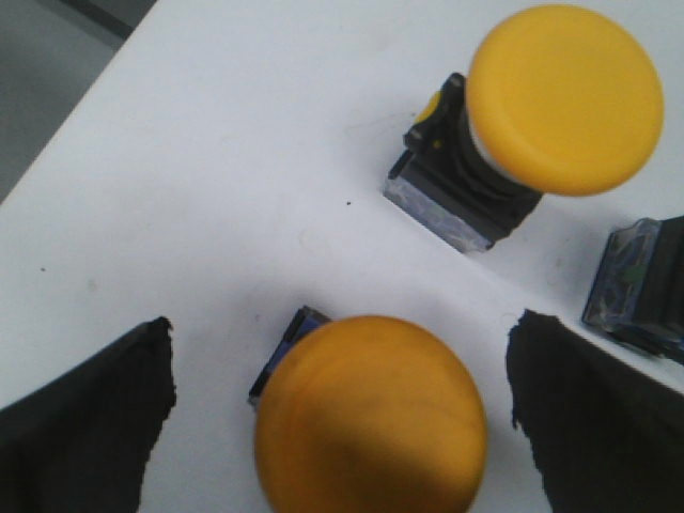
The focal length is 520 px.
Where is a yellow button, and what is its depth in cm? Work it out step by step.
Pixel: (563, 93)
Endpoints: (494, 29), (636, 171)
Apparent size = √((636 − 494)² + (171 − 29)²) = 201 px
Physical size ≈ 3.8 cm
Distance from the camera = focal length × physical size ÷ apparent size = 520 × 3.8 ÷ 201 = 9.8 cm
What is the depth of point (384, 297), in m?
0.165
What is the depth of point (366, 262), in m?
0.166
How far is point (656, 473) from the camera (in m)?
0.068
